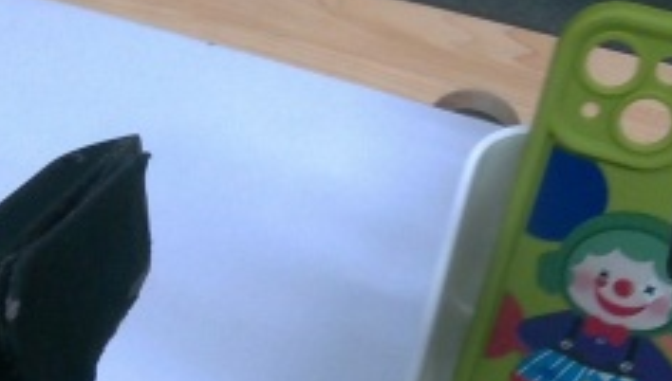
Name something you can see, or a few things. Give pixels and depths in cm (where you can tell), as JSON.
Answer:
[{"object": "tray", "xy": [448, 277]}, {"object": "green phone case", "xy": [625, 265], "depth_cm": 18.2}]

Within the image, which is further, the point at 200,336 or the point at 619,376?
the point at 200,336

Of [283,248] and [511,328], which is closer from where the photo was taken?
[511,328]

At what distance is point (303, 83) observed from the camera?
32.9cm

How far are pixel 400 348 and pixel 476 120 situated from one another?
0.411 ft

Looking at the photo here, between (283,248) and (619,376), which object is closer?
(619,376)

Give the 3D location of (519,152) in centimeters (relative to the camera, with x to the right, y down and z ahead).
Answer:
(5.8, -1.2, 19.2)

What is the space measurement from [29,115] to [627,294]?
0.947 feet

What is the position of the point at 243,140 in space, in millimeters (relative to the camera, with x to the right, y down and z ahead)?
(-46, -25, 308)

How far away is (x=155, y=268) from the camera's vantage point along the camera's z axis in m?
0.271

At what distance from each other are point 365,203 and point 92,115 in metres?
0.150

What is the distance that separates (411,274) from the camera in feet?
0.874

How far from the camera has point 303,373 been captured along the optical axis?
0.804ft

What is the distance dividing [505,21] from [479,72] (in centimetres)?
100.6

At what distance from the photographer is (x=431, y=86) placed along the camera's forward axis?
1.155ft

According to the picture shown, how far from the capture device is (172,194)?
292mm

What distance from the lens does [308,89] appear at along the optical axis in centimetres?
32.6

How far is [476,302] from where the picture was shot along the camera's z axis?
0.674 ft
